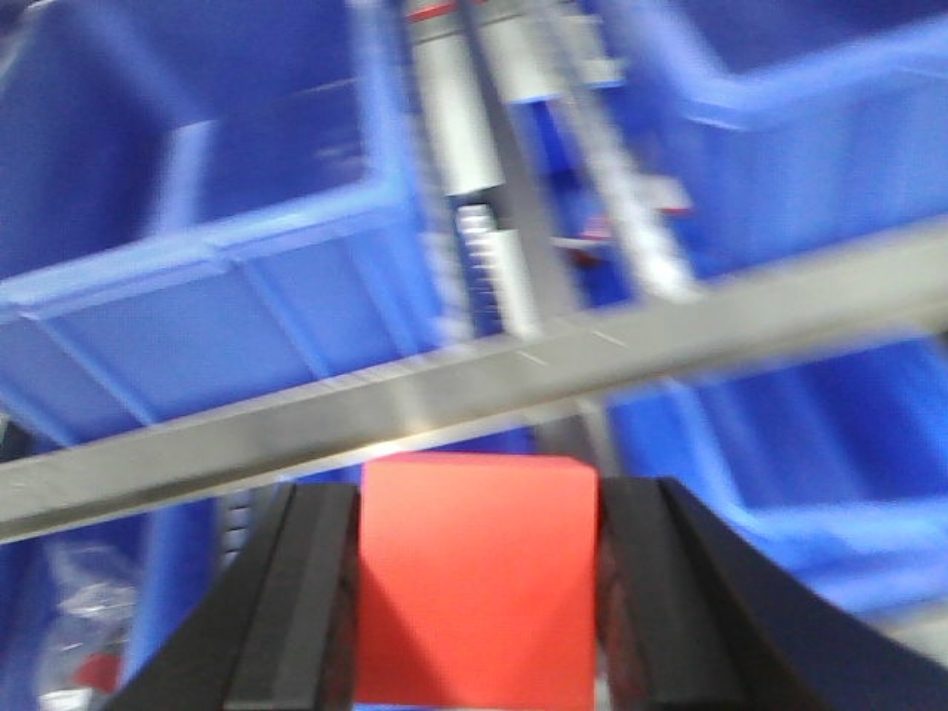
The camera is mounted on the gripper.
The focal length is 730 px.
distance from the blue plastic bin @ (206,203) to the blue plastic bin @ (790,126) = 0.57 meters
